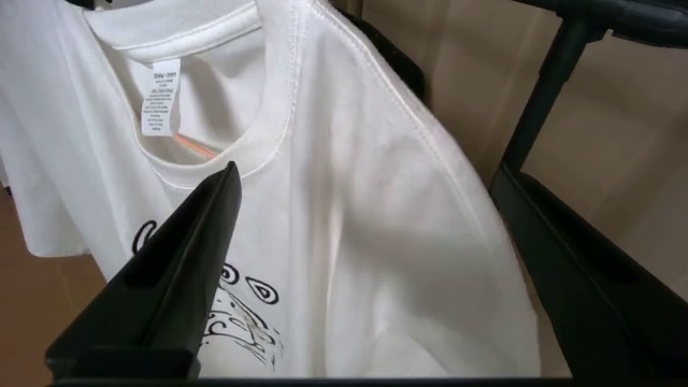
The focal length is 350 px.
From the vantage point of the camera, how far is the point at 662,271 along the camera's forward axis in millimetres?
481

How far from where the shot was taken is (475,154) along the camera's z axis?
629 mm
